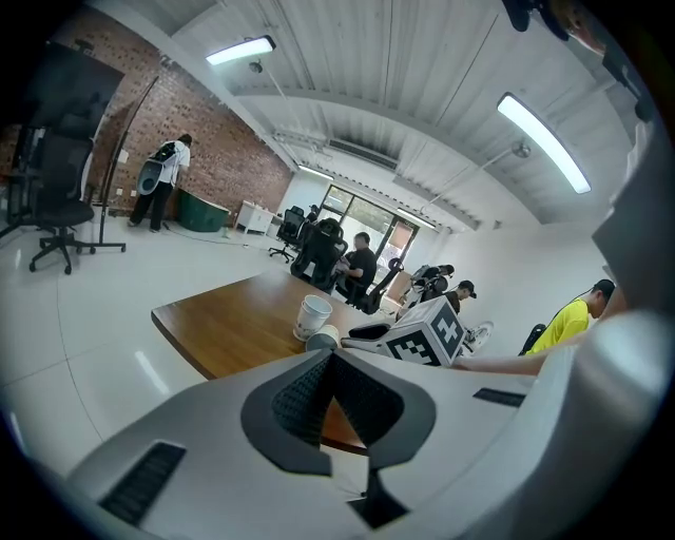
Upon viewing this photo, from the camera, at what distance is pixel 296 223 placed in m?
3.499

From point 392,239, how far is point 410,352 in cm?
486.3

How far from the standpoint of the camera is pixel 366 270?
2014mm

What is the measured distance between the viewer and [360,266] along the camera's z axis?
2.012 metres

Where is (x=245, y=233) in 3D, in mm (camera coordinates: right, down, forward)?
(-2413, -856, 3977)

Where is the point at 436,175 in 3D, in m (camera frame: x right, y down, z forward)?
(2.002, -1.761, 2.584)

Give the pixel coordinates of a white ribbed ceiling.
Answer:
(401,95)

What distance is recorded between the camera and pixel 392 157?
9.295 ft

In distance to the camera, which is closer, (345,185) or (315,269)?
(315,269)

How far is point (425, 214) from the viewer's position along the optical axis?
4.437m

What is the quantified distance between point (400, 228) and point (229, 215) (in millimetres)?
4800

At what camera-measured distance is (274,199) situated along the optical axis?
16.745 feet

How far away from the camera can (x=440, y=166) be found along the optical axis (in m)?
2.269

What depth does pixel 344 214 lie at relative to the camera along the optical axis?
15.409 feet

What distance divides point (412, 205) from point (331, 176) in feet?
8.423

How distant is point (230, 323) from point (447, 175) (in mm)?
3618

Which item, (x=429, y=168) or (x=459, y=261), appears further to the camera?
(x=459, y=261)
